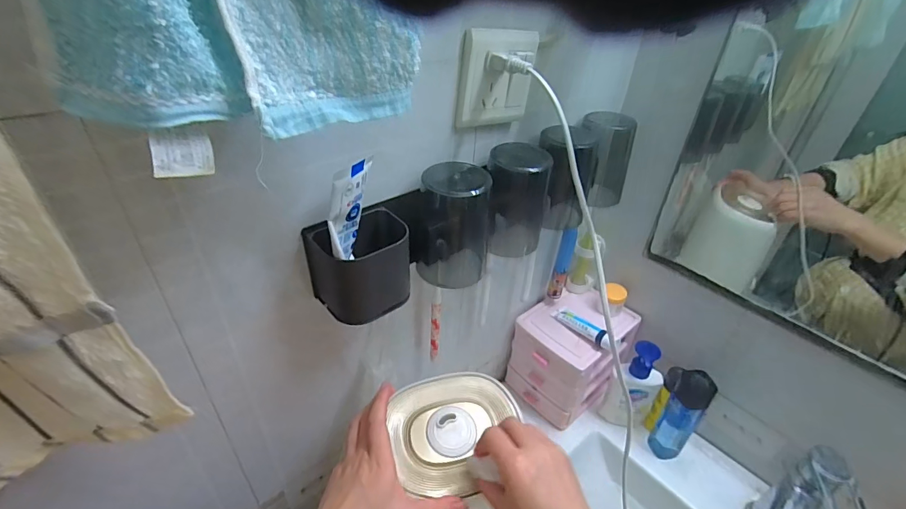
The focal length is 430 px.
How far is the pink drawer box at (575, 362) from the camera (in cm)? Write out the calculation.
Opposite edges: (566, 291), (566, 429)
Actual size ≈ 23.6 cm
Size in pixels = 429 - 291 = 138 px
Depth = focal length * actual size / size in pixels = 430 * 23.6 / 138 = 73.5 cm
